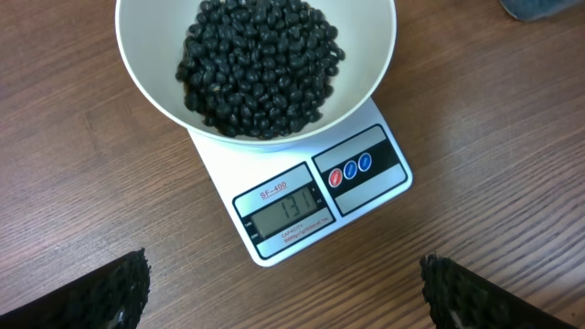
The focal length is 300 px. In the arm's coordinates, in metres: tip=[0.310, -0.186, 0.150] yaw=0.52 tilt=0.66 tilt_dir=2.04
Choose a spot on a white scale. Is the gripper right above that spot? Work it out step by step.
White scale: pixel (299, 190)
Going straight down, the gripper lands at: (284, 244)
Offset right in the image: about 0.011 m
Offset up in the image: about 0.044 m
Image right, in the arm's axes = (cos(yaw), sin(yaw)) = (cos(0.52), sin(0.52)) = (0.868, 0.497)
Image up, in the arm's axes = (-sin(yaw), cos(yaw)) = (-0.497, 0.868)
Move = offset right * image right + offset up * image up = 0.011 * (0.868, 0.497) + 0.044 * (-0.497, 0.868) = (-0.012, 0.044) m
Goal = tip + move = (0.310, -0.186) + (-0.012, 0.044) = (0.298, -0.142) m
Length of the move = sqrt((-0.012)^2 + 0.044^2) = 0.046 m
Lined up (within 0.02 m)? 0.046 >= 0.02, so no
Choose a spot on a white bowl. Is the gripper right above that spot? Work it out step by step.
White bowl: pixel (153, 21)
Going straight down, the gripper lands at: (284, 244)
Offset right in the image: about -0.095 m
Offset up in the image: about 0.151 m
Image right, in the arm's axes = (cos(yaw), sin(yaw)) = (cos(0.52), sin(0.52)) = (0.868, 0.497)
Image up, in the arm's axes = (-sin(yaw), cos(yaw)) = (-0.497, 0.868)
Move = offset right * image right + offset up * image up = -0.095 * (0.868, 0.497) + 0.151 * (-0.497, 0.868) = (-0.158, 0.084) m
Goal = tip + move = (0.310, -0.186) + (-0.158, 0.084) = (0.152, -0.102) m
Length of the move = sqrt((-0.158)^2 + 0.084^2) = 0.179 m
Lined up (within 0.02 m)? 0.179 >= 0.02, so no
